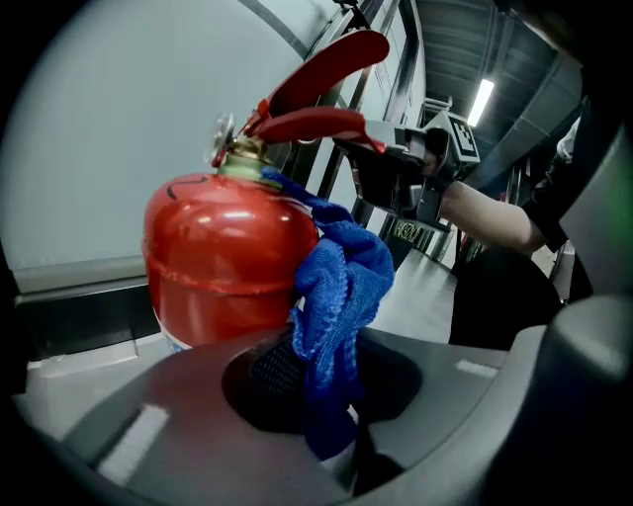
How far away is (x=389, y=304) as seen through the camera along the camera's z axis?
0.85 m

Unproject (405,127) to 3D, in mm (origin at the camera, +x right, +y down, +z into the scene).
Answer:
(92, -128, 115)

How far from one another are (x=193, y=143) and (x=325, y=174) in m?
0.40

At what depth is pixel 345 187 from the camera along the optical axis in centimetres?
80.4

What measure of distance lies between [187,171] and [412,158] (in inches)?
14.84

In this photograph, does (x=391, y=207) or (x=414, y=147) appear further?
(x=391, y=207)

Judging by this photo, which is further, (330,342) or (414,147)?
(414,147)

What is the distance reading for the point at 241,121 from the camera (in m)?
0.25

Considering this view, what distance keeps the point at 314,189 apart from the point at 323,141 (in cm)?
18.6

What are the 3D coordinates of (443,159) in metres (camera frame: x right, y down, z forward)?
(0.142, -0.102, 0.119)

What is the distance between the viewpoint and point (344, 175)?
73.5cm

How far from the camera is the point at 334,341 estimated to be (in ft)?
0.27

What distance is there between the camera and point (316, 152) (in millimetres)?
474

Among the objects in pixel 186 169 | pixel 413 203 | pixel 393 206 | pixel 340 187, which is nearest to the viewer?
pixel 413 203

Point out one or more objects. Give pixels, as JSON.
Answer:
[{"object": "red handle levers", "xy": [318, 76]}, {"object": "blue cloth", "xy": [338, 287]}]

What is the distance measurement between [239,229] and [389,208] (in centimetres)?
18.1

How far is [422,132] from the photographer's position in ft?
0.37

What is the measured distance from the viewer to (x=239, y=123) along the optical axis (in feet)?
0.82
